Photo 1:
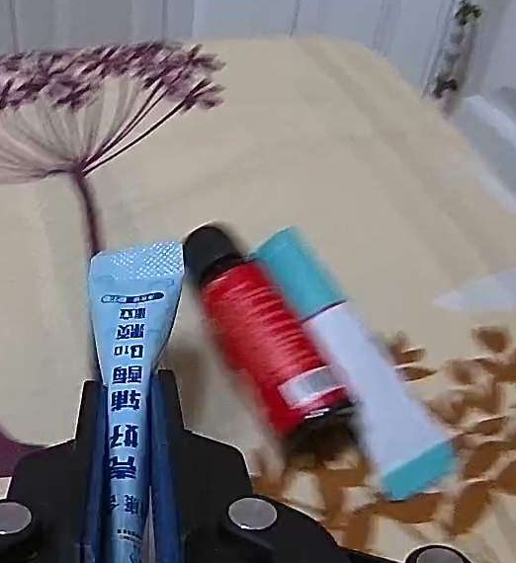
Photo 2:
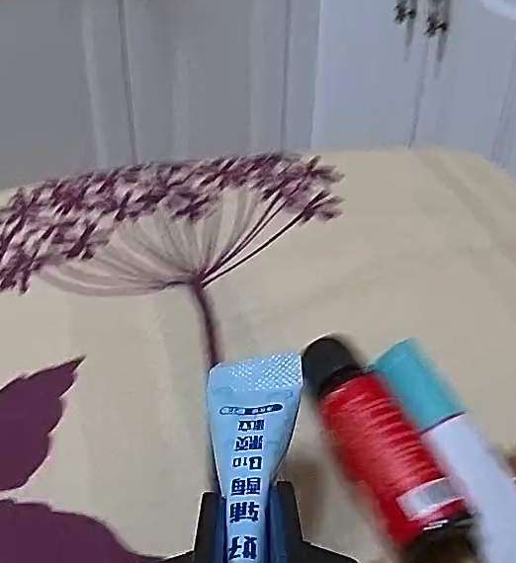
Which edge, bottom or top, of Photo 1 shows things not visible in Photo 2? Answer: bottom
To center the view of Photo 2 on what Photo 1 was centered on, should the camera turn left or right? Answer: right
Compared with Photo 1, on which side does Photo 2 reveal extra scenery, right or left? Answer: left
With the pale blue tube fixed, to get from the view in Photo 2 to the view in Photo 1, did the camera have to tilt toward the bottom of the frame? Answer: yes
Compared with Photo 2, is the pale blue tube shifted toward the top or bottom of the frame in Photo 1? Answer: top
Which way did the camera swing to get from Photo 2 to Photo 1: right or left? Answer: right
